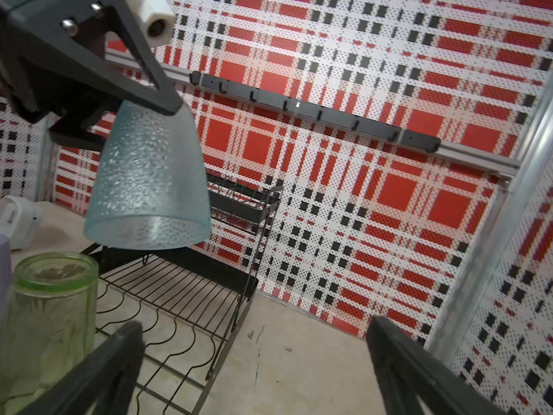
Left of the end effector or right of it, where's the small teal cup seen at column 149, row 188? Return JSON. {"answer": "left"}
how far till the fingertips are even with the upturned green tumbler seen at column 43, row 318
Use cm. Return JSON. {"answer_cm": 7}
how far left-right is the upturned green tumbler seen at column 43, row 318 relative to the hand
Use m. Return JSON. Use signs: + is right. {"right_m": -0.17}
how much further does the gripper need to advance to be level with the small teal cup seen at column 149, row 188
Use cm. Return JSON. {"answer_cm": 6}
